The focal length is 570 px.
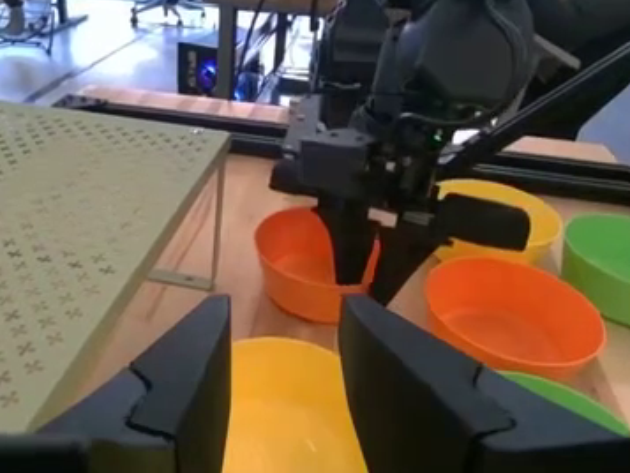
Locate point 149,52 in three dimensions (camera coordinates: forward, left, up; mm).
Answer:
(3885, 1171, 1302)

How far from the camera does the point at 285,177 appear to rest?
1.467 feet

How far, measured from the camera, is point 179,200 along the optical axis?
12.54 inches

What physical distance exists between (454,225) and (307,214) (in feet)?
0.503

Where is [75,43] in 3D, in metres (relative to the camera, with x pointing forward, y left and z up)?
(3.928, 1.744, 1.408)

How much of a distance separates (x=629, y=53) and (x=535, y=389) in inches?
16.15

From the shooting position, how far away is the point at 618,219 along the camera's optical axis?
56.2 cm

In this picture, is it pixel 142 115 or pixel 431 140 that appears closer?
pixel 431 140

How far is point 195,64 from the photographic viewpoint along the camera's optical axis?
8.769 feet

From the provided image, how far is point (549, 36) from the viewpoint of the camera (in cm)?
180.5

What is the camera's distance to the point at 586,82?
0.626 m

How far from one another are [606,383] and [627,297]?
8.2 cm

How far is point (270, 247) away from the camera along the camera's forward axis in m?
0.486

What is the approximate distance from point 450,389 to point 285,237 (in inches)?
16.66

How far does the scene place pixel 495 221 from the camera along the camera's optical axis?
374 mm

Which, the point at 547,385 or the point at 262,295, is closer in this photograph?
the point at 547,385

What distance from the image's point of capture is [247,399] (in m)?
0.367

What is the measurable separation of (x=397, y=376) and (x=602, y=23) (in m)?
1.920

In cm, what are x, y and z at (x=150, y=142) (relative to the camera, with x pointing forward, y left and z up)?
(38.2, 11.3, 6.5)

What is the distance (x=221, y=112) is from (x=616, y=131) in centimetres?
283.0

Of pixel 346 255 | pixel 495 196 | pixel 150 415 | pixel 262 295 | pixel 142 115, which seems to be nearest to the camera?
pixel 150 415

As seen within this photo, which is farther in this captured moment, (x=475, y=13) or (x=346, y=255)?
(x=346, y=255)

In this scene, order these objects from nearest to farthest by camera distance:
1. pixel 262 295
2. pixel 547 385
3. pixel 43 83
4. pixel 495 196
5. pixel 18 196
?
pixel 18 196 < pixel 547 385 < pixel 262 295 < pixel 495 196 < pixel 43 83
